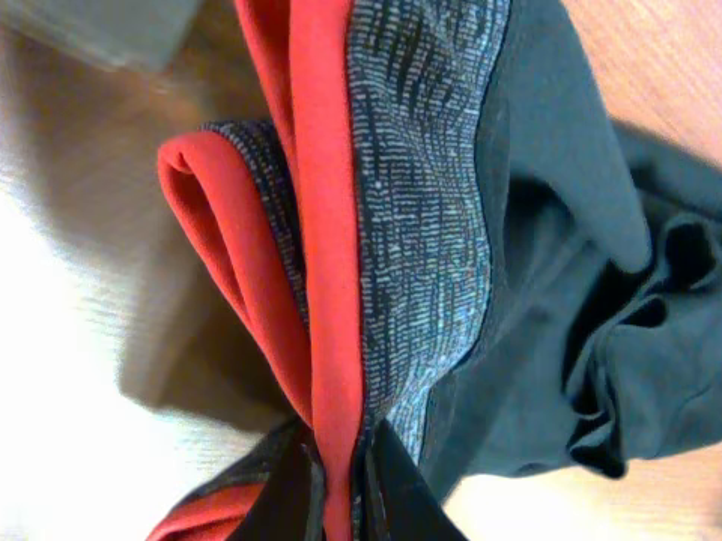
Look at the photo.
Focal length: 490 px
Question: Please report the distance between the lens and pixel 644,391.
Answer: 31.0 cm

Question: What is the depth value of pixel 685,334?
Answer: 31.3 cm

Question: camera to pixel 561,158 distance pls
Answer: 21.3 cm

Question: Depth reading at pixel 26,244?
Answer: 13.0 cm

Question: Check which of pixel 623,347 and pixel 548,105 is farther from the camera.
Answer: pixel 623,347

